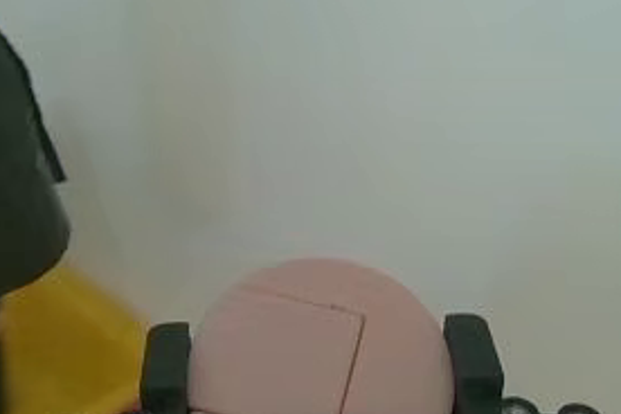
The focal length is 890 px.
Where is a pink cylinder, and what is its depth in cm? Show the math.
Pixel: (311, 399)
Opposite edges: (190, 405), (452, 389)
Span in the image = sqrt((452 - 190)^2 + (405 - 389)^2) = 262 px
True span: about 4.8 cm
Distance = focal length * true span / span in the image = 890 * 4.8 / 262 = 16.3 cm
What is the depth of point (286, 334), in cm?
16.9
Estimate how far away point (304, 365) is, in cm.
16.5
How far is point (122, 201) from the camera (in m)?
0.451
